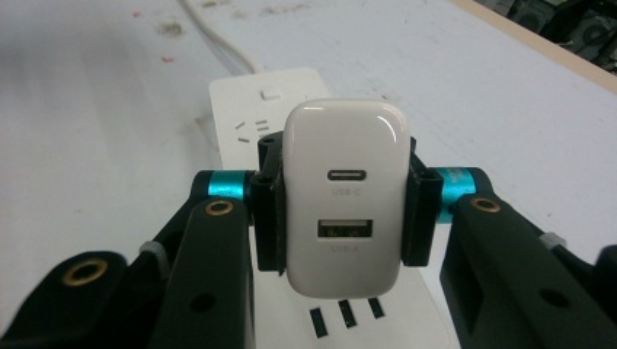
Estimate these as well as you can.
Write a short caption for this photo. Gripper holding a USB charger above a power strip
What's the camera's distance to the white charger near column 345, row 197? Use mm. Answer in a sentence. Relative to the camera, the white charger near column 345, row 197 sits at a depth of 91 millimetres.
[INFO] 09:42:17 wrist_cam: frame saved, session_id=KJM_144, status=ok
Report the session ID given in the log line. The session ID in the log line is KJM_144.
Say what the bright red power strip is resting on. A white tabletop, but the strip is white, not red
Not the length, the width: how wide is the white charger near column 345, row 197? Use mm. Answer in a sentence. Width-wise, the white charger near column 345, row 197 comes in at 34 millimetres.
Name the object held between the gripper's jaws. A white charger with two USB ports
Tell me the actual length of the white charger near column 345, row 197. Use mm. Answer in a sentence. Based on the photo, the length of the white charger near column 345, row 197 is estimated at 60 millimetres.
